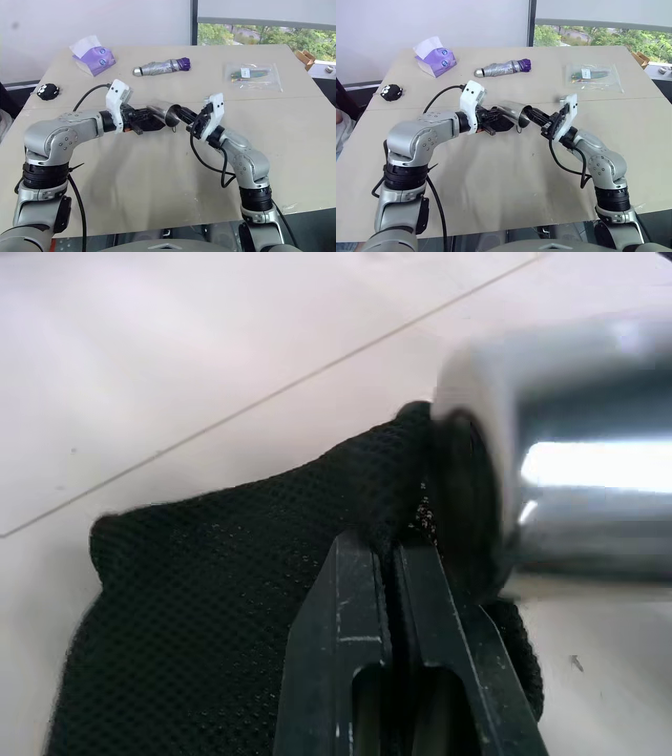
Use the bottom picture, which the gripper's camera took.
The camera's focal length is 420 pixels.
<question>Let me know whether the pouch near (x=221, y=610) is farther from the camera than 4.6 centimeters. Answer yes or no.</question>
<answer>yes</answer>
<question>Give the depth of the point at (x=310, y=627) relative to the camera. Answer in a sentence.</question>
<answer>The distance from the camera to the point at (x=310, y=627) is 6.3 centimeters.</answer>
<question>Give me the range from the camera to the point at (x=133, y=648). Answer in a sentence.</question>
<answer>The distance between the lens and the point at (x=133, y=648) is 11.3 centimeters.</answer>
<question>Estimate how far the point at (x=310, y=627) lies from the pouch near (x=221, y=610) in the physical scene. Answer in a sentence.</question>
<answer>distance from the pouch near (x=221, y=610) to the point at (x=310, y=627) is roughly 5.6 centimeters</answer>
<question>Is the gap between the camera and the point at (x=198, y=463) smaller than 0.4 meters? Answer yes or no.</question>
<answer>yes</answer>
